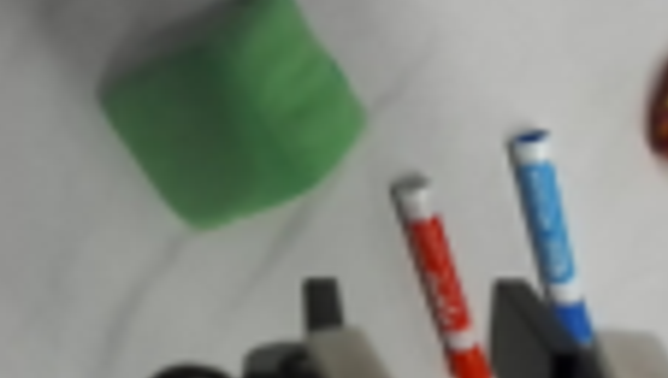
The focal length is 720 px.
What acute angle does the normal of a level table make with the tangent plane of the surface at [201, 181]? approx. 49 deg
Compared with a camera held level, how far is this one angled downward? approx. 70 deg
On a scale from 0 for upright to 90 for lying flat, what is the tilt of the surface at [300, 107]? approx. 54 deg
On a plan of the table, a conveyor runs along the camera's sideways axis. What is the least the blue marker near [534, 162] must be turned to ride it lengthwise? approx. 73 deg
